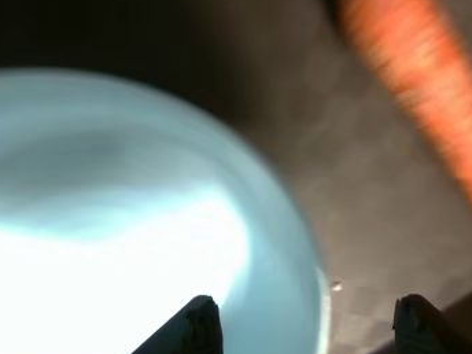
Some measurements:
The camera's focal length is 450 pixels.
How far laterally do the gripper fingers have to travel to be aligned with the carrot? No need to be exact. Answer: 3 centimeters right
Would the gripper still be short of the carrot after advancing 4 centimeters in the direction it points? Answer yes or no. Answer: yes
